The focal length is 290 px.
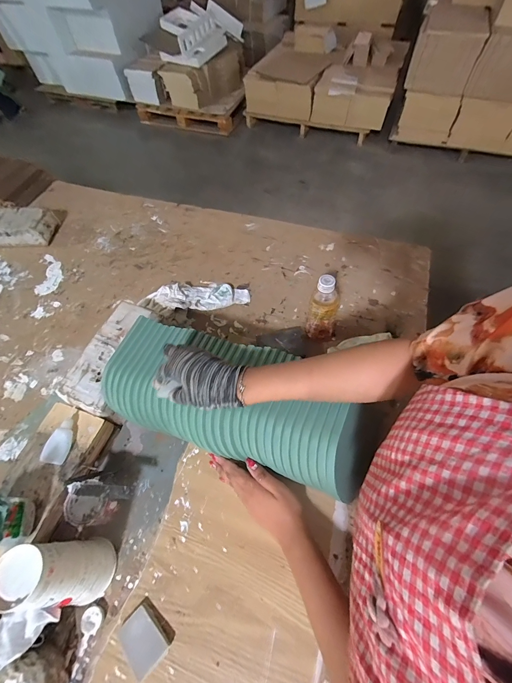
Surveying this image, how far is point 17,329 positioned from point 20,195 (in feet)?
3.884

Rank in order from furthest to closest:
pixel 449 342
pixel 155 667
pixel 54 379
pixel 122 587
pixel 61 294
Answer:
pixel 61 294 > pixel 54 379 > pixel 122 587 > pixel 155 667 > pixel 449 342

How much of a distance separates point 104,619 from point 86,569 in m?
0.098

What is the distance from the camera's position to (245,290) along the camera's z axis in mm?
744

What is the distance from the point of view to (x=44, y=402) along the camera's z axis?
2.024 ft

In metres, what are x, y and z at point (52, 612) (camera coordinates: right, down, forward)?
(-0.266, 0.356, 0.383)

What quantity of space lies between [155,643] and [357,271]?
81.4 centimetres

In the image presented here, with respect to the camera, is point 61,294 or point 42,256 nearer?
point 61,294

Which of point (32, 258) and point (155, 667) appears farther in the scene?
point (32, 258)

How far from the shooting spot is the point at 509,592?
0.143m

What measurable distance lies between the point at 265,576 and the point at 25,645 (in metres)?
0.309

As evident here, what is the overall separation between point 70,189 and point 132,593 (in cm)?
115.7

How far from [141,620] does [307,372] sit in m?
0.440

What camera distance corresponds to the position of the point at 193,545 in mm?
479

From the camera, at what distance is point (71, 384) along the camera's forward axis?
0.539 meters

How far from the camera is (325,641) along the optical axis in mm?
330

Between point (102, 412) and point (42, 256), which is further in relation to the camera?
point (42, 256)

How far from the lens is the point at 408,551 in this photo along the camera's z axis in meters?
0.174

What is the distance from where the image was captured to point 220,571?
0.455 meters

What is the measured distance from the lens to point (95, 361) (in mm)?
556

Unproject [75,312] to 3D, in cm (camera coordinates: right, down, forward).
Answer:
(-45.4, -7.2, 73.7)

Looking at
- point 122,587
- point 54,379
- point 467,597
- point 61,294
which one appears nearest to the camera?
point 467,597

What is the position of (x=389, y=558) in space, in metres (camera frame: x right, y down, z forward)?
(0.086, 0.140, 0.189)
